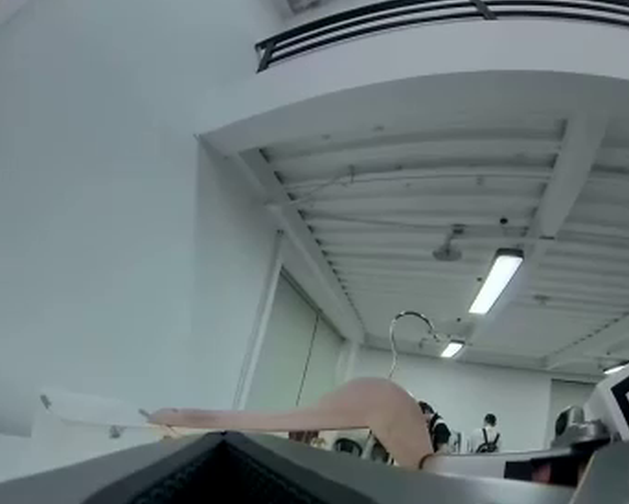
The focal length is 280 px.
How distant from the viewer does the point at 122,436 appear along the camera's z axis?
0.494 meters

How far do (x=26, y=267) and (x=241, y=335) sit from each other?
143.7 centimetres

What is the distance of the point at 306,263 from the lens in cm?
288.4

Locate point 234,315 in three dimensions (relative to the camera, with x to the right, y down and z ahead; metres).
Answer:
(-0.522, 0.420, 1.760)

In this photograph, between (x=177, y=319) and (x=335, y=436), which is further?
(x=335, y=436)

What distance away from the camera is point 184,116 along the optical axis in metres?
1.373

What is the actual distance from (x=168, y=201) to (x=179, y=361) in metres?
0.847

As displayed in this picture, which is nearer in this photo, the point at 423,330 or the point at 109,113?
the point at 109,113

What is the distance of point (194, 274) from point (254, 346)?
2.762 ft

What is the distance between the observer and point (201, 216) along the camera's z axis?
148.1cm

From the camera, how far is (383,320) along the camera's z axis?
4861 mm

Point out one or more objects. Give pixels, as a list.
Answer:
- hanger [350,407]

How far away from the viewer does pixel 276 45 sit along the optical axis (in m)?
1.982

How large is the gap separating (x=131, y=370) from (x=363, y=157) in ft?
5.939

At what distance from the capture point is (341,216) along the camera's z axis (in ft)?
8.149

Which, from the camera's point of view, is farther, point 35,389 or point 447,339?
point 447,339

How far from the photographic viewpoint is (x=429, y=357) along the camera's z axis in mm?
5492

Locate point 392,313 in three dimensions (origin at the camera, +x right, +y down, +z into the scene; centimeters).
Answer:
(124.9, 93.2, 442.0)
